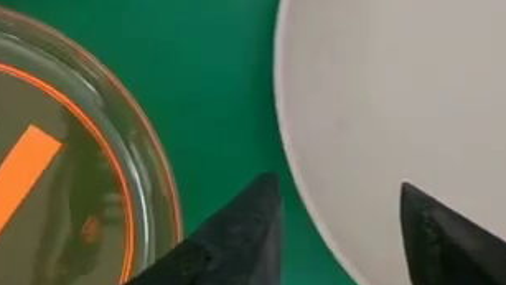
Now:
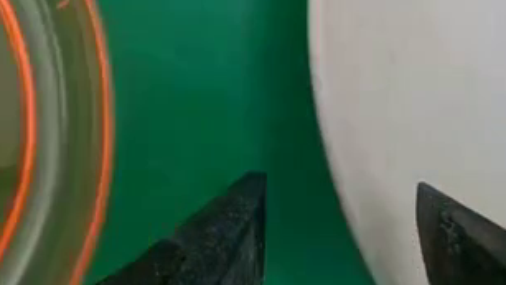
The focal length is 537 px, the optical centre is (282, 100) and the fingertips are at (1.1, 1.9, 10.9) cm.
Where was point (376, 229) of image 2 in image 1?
[346, 246]
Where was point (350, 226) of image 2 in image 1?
[326, 243]
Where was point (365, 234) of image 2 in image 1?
[338, 250]
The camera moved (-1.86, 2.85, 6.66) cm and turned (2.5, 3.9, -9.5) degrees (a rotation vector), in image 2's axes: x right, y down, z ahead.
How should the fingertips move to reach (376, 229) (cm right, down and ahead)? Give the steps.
Match in image 1: (346, 246)
Lens distortion: small
Without the rotation = (346, 246) rotated by (-2.5, -3.9, 9.5) degrees = (283, 276)
Parallax in x = 283 - 376 = -93 px
Pixels from centre = 283 - 282 = 1 px
Depth = (focal length * move right - pixels from centre * move ahead) / parallax = (537 * (-1.86) - 1 * 6.66) / (-93) = (-998.82 - 6.66) / (-93) = -1005.48 / (-93) = 10.8 cm
Right of the camera = (x - centre x) * depth / focal length = (376 - 282) * 10.8 / 537 = 1.9 cm
Down from the camera = (y - centre y) * depth / focal length = (229 - 100) * 10.8 / 537 = 2.6 cm
Offset = (right, down, depth) - fingertips = (1.9, 2.6, 10.8) - (1.1, 1.9, 10.9) = (0.8, 0.7, -0.1) cm
Between the fingers? yes
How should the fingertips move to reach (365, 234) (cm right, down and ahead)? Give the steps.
Match in image 1: (338, 250)
Lens distortion: small
Without the rotation = (338, 250) rotated by (-2.5, -3.9, 9.5) degrees = (274, 279)
Parallax in x = 274 - 365 = -91 px
Pixels from centre = 274 - 282 = -8 px
Depth = (focal length * move right - pixels from centre * move ahead) / parallax = (537 * (-1.86) - (-8) * 6.66) / (-91) = (-998.82 - (-53.28)) / (-91) = -945.54 / (-91) = 10.4 cm
Right of the camera = (x - centre x) * depth / focal length = (365 - 282) * 10.4 / 537 = 1.6 cm
Down from the camera = (y - centre y) * depth / focal length = (234 - 100) * 10.4 / 537 = 2.6 cm
Offset = (right, down, depth) - fingertips = (1.6, 2.6, 10.4) - (1.1, 1.9, 10.9) = (0.5, 0.7, -0.5) cm
Between the fingers? yes
